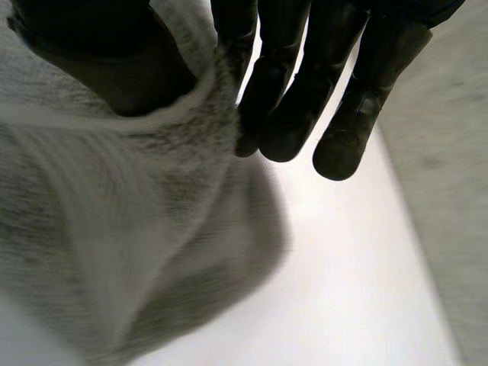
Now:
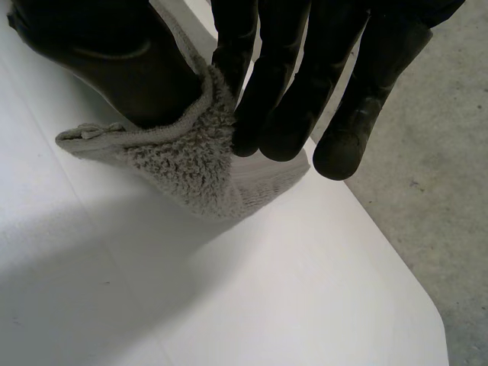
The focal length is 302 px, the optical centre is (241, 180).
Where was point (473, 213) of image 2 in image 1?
out of view
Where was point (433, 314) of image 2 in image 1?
out of view
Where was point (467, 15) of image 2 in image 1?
out of view
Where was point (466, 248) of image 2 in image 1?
out of view
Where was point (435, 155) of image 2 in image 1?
out of view
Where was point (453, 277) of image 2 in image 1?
out of view
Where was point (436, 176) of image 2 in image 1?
out of view
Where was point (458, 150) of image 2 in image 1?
out of view
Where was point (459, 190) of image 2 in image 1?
out of view
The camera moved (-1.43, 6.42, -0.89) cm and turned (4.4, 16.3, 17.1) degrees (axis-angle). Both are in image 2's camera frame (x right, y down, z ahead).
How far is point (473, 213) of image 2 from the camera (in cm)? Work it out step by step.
Match in image 1: out of view, so can't triangulate
Estimated depth ≈ 53.3 cm
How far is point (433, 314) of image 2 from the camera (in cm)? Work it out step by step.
Match in image 1: out of view, so can't triangulate
Estimated depth ≈ 54.5 cm
